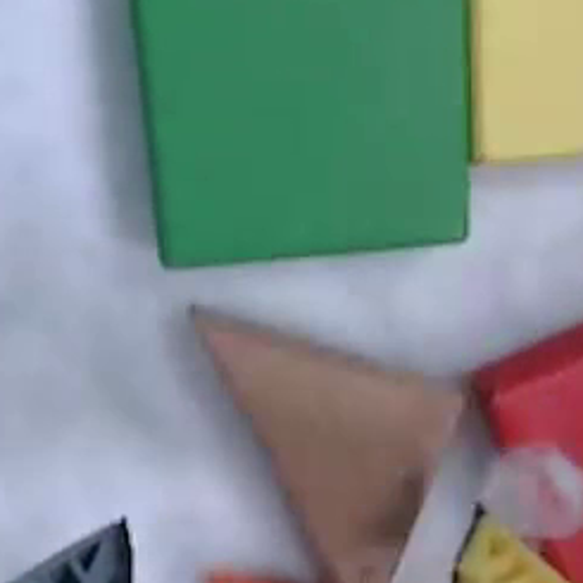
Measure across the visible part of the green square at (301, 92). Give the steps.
Physical size ≈ 3.5 cm
Edge pixels: (146, 106), (468, 77)
Size in the image = √((468 − 146)² + (106 − 77)²) = 323 px
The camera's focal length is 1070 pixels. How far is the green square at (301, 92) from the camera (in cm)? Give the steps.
Depth = focal length × physical size ÷ size in the image = 1070 × 3.5 ÷ 323 = 11.6 cm
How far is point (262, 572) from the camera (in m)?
0.144
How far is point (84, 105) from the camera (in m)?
0.126
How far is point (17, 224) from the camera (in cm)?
13.0
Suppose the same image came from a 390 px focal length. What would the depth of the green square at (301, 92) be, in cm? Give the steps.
Depth = focal length × physical size ÷ size in the image = 390 × 3.5 ÷ 323 = 4.2 cm
